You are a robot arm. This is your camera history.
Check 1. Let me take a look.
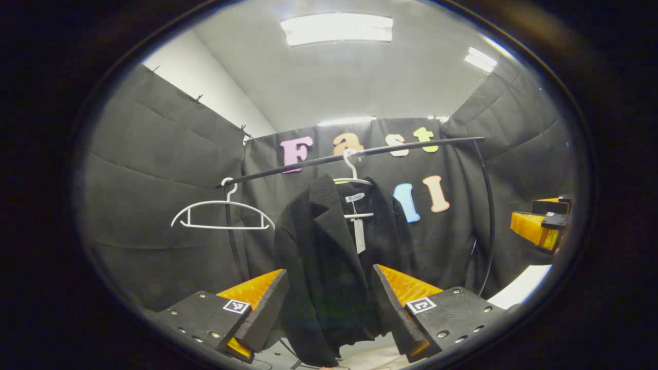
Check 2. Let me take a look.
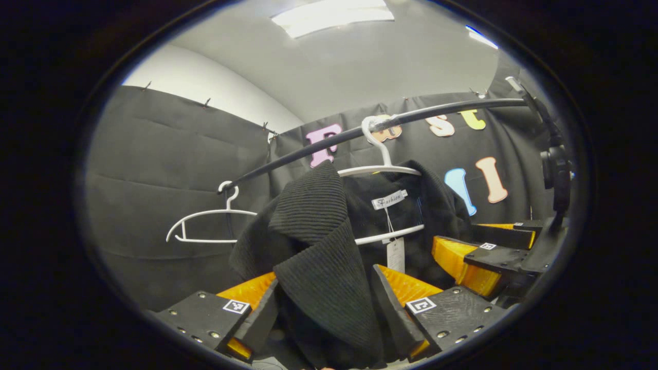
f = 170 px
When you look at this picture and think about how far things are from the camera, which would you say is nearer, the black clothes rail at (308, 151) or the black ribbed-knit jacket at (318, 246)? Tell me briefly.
The closer one is the black ribbed-knit jacket.

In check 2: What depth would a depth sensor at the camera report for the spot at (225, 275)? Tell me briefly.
Its depth is about 0.67 meters.

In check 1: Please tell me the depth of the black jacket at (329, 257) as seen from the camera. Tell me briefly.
Roughly 0.29 meters.

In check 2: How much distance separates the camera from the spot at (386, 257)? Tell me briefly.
Approximately 0.20 meters.

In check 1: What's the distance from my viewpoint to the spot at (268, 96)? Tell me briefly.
Estimated at 2.15 meters.

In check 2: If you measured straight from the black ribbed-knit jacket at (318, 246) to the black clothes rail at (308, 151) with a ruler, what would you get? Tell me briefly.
The distance is about 0.23 meters.

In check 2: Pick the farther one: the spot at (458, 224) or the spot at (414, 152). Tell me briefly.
That would be the spot at (414, 152).

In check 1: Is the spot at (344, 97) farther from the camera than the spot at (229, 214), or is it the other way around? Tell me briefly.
It would be the spot at (344, 97).

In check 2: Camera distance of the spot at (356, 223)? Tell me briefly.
Estimated at 0.21 meters.

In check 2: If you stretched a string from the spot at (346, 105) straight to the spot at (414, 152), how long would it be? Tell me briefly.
Straight line: 2.08 meters.

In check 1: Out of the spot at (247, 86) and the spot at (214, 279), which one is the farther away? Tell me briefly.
I'd go with the spot at (247, 86).

